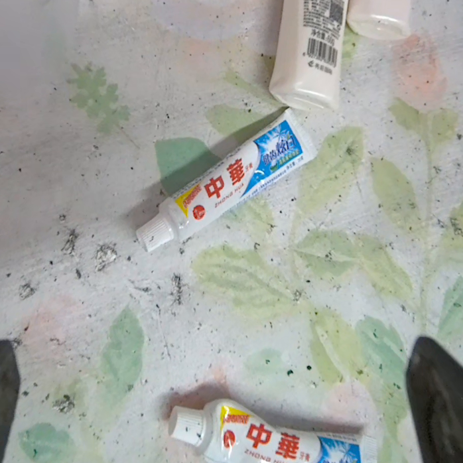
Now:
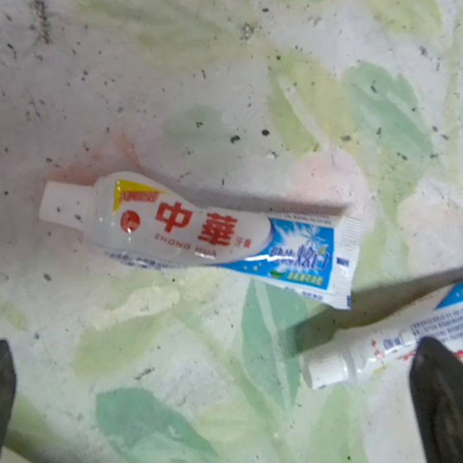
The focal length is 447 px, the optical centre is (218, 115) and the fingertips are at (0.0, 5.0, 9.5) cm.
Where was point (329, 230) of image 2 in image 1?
[356, 446]
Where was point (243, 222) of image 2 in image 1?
[303, 439]
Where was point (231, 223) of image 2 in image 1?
[296, 440]
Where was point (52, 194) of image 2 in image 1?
[181, 416]
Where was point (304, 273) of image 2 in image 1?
out of view
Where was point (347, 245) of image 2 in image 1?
[368, 459]
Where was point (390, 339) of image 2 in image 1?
out of view
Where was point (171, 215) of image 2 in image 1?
[257, 434]
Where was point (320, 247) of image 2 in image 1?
[352, 460]
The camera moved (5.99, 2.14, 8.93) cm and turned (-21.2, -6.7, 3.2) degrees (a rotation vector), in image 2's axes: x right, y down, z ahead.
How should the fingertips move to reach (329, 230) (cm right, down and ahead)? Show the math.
Match in image 1: (356, 446)
Lens distortion: small
Corrected for the turn = (356, 446) rotated by (21.2, 6.7, -3.2) degrees = (399, 237)
Shift in x = 399 - 329 = 70 px
Pixels from centre = 399 - 218 = 181 px
Depth = (focal length * move right - pixels from centre * move ahead) / shift = (447 * 5.99 - 181 * 8.93) / 70 = (2677.53 - 1616.33) / 70 = 1061.2 / 70 = 15.2 cm
Right of the camera ~ 3.8 cm
Down from the camera ~ 3.7 cm
From the fingertips = (right, down, depth) - fingertips = (3.8, 3.7, 15.2) - (0.0, 5.0, 9.5) = (3.8, -1.3, 5.7) cm
Between the fingers? no
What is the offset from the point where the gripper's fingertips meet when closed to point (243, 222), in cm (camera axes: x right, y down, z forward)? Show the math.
Match in image 1: (303, 439)
Lens distortion: small
Corrected for the turn = (303, 439) rotated by (21.2, 6.7, -3.2) degrees = (352, 232)
Shift in x = 352 - 243 = 109 px
Pixels from centre = 352 - 218 = 134 px
Depth = (focal length * move right - pixels from centre * move ahead) / shift = (447 * 5.99 - 134 * 8.93) / 109 = (2677.53 - 1196.62) / 109 = 1480.91 / 109 = 13.6 cm
Right of the camera ~ 0.8 cm
Down from the camera ~ 3.1 cm
From the fingertips = (right, down, depth) - fingertips = (0.8, 3.1, 13.6) - (0.0, 5.0, 9.5) = (0.8, -1.9, 4.1) cm
Between the fingers? no
